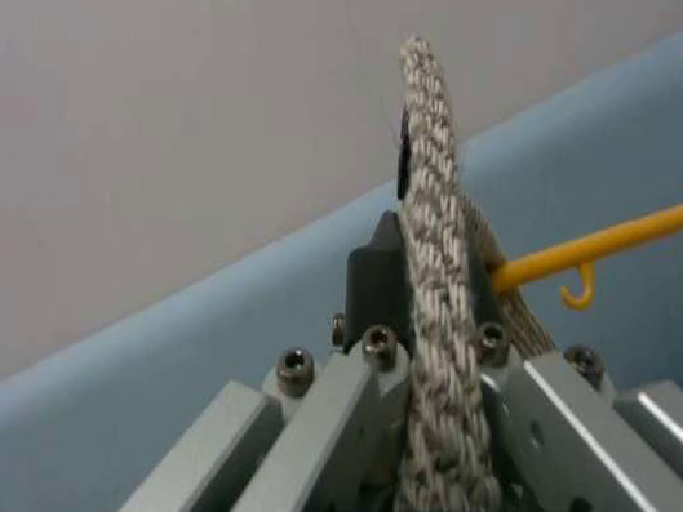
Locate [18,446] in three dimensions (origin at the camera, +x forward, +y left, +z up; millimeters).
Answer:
(628, 464, -206)

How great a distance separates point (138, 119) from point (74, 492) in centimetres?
43.7

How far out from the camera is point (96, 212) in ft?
2.353

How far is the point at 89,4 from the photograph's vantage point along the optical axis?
2.184 ft

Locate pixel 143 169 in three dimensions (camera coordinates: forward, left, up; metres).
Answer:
(0.709, 0.328, 0.108)

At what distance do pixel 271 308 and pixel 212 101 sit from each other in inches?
11.35

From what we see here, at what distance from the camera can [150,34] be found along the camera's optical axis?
26.60 inches

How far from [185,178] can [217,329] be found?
222 mm

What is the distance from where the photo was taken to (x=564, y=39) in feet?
2.272

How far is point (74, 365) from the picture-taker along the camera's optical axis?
63.3 centimetres

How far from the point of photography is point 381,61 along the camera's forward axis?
27.47 inches

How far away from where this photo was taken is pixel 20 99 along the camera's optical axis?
68.6 cm

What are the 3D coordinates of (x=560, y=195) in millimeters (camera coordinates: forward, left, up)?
(584, -318, 66)

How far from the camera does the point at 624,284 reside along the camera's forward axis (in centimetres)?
59.9

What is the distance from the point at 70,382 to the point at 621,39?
3.210ft

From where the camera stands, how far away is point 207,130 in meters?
0.703

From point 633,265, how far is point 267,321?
1.779 feet

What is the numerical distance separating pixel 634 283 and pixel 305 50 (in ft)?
1.912
